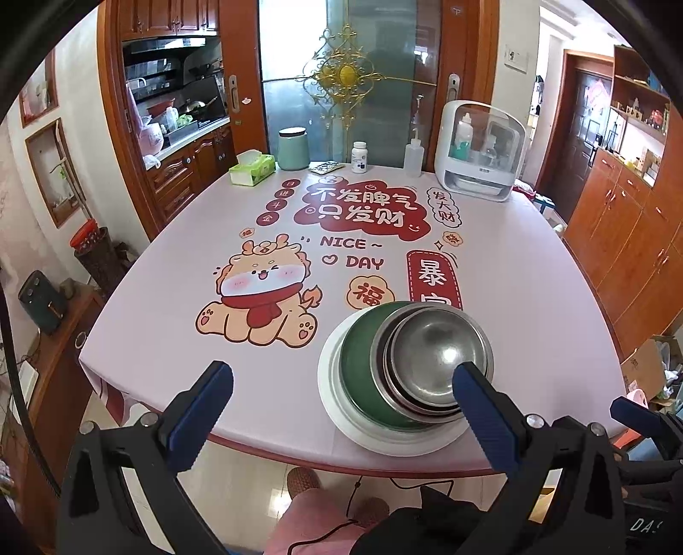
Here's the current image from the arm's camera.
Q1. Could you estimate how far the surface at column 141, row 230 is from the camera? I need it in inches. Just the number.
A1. 47.8

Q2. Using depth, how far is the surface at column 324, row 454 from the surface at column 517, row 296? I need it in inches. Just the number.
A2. 17.6

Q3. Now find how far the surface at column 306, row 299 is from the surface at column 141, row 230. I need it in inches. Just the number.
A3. 56.0

